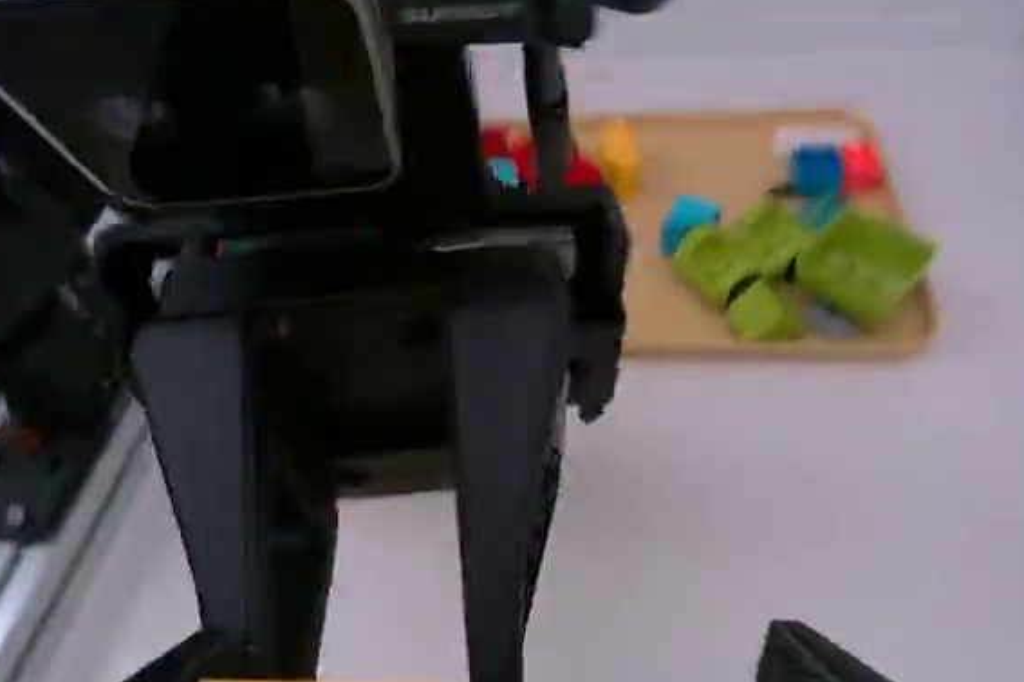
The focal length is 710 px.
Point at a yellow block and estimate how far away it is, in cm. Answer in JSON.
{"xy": [620, 163], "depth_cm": 54.0}
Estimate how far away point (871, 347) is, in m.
0.44
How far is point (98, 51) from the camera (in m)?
0.08
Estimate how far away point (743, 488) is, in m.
0.40
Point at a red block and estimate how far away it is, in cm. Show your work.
Position in the image: (862, 157)
Endpoints: (861, 141), (864, 190)
Size in the image = sqrt((864 - 861)^2 + (190 - 141)^2) = 49 px
Actual size ≈ 3.9 cm
Distance = focal length * actual size / size in the image = 710 * 3.9 / 49 = 56.5 cm
